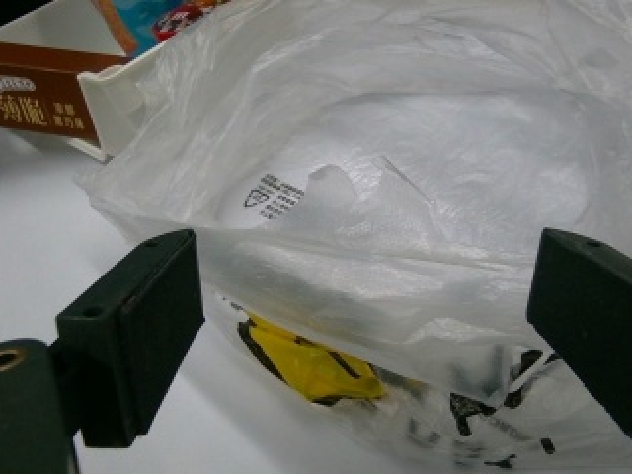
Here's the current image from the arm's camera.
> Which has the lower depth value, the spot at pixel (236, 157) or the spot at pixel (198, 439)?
the spot at pixel (198, 439)
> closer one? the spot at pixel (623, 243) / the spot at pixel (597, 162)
the spot at pixel (623, 243)
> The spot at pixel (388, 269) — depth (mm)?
about 138 mm
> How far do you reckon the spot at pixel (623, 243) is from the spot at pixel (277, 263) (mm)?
about 145 mm
